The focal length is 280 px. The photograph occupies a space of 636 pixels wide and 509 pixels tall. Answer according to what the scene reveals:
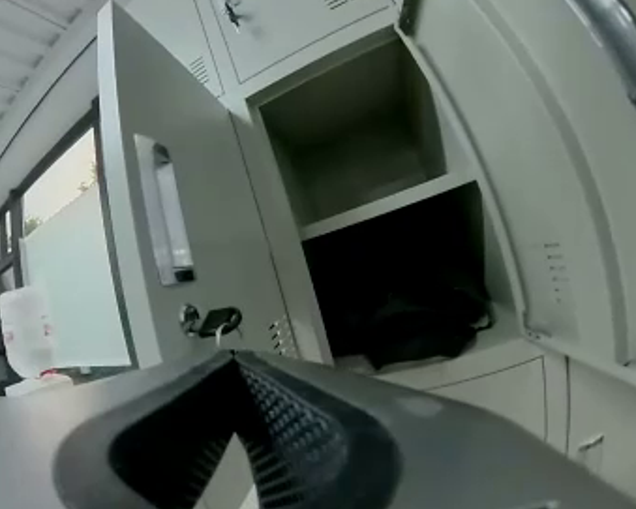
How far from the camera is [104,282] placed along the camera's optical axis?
5.053 ft

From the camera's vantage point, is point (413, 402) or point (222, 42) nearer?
point (413, 402)

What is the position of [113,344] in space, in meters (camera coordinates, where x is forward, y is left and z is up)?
(1.537, 1.309, -0.652)

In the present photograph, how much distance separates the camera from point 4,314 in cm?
85.7

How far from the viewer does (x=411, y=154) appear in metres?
0.711

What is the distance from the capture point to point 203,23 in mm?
394

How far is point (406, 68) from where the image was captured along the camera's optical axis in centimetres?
43.3

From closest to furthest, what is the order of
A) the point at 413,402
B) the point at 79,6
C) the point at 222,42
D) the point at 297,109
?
the point at 413,402 → the point at 222,42 → the point at 297,109 → the point at 79,6

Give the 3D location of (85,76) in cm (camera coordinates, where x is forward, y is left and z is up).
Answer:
(124.3, 150.9, 120.4)

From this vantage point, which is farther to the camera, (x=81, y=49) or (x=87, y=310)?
(x=87, y=310)

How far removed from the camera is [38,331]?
962 mm

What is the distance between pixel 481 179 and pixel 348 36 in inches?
10.18

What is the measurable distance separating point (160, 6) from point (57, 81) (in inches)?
67.59

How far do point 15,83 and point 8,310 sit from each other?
183.4cm

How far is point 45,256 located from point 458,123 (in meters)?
2.957

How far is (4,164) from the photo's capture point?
1.558 m

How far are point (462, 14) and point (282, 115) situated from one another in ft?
1.169

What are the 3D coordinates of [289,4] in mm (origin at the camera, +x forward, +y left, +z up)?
(355, 21, 396)

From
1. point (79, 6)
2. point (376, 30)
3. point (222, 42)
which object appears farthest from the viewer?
point (79, 6)

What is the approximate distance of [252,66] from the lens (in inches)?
14.84

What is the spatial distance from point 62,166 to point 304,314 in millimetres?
2702

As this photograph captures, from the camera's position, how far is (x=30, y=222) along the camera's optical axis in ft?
6.331

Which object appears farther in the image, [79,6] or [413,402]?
[79,6]
